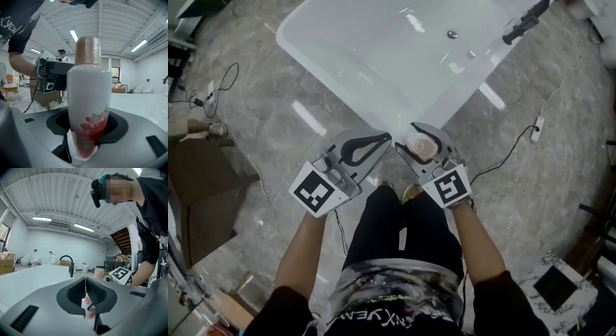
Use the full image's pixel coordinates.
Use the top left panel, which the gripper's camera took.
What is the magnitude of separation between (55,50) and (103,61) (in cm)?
453.0

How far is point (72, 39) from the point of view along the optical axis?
2.642 meters

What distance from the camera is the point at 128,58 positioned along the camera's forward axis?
3200mm

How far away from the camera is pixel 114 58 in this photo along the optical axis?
3.546 metres

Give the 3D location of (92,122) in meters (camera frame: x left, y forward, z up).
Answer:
(-0.010, 0.057, -0.052)

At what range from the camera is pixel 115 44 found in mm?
2582

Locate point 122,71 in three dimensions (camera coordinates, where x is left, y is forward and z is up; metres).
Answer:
(-3.233, 3.466, 1.065)

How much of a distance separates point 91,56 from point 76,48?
0.031 metres

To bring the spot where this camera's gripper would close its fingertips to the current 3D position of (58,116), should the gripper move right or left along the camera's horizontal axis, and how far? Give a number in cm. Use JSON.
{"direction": "left", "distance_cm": 3.3}

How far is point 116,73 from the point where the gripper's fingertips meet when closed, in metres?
4.535

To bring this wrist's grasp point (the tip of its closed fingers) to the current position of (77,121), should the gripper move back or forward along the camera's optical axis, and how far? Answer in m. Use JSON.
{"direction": "back", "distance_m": 0.046}

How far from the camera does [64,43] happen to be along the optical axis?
2759 millimetres

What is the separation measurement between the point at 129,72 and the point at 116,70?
1287 millimetres

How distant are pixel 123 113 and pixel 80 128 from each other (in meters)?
0.073

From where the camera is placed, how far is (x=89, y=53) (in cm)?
6.4

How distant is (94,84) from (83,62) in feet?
0.119

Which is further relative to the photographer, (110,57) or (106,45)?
(110,57)

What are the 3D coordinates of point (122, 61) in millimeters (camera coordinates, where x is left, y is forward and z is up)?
(-3362, 3357, 1979)

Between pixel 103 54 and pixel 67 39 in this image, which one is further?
pixel 103 54

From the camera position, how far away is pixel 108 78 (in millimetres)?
58

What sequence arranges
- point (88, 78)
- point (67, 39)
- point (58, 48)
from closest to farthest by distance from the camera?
point (88, 78) < point (67, 39) < point (58, 48)

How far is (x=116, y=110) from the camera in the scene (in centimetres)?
7.4

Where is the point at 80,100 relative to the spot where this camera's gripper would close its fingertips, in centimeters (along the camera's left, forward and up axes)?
(0.2, -5.2, 3.2)

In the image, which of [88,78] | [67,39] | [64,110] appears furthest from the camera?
[67,39]

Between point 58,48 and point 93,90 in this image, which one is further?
point 58,48

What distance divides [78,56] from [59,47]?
5041 mm

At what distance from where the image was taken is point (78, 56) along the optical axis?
69 mm
